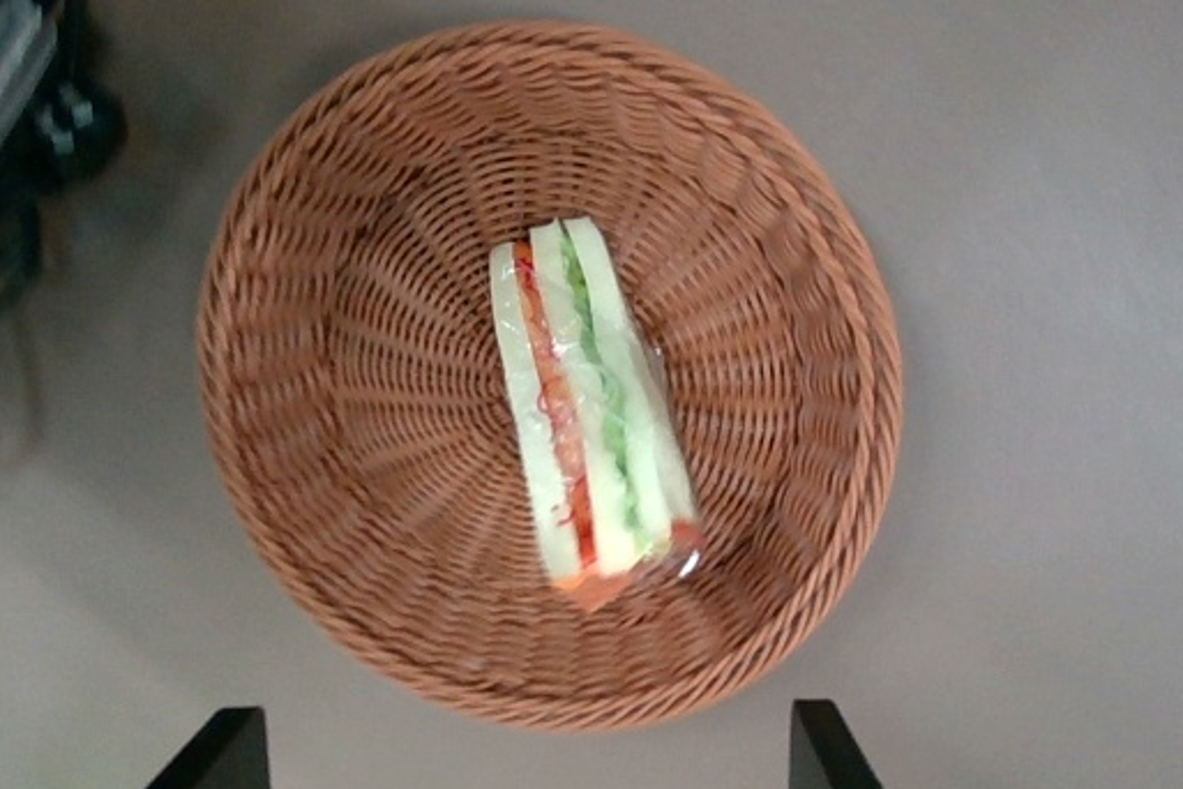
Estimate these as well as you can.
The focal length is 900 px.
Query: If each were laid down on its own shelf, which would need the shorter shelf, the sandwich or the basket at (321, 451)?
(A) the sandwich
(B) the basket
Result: (A)
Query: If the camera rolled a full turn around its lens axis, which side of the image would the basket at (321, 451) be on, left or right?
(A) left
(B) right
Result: (A)
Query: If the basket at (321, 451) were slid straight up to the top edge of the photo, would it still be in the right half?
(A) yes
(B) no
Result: (B)
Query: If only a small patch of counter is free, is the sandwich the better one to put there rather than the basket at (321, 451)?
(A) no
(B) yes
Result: (B)
